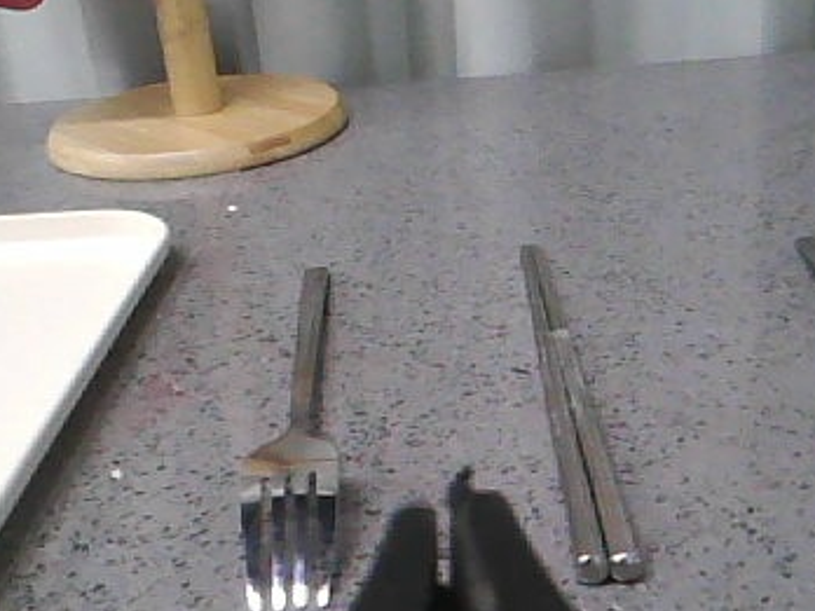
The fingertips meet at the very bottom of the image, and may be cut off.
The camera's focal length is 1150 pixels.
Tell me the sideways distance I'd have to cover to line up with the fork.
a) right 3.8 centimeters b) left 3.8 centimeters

b

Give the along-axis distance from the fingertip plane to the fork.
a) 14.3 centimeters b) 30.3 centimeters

a

